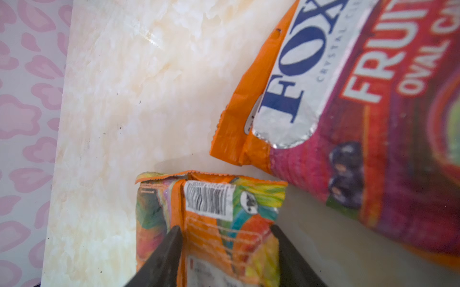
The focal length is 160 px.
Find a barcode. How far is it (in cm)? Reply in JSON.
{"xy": [208, 197], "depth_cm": 7.7}
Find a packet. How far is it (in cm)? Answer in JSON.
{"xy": [222, 208], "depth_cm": 7.3}
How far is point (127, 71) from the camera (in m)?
0.205
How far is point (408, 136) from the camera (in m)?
0.046
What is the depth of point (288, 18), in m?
0.081
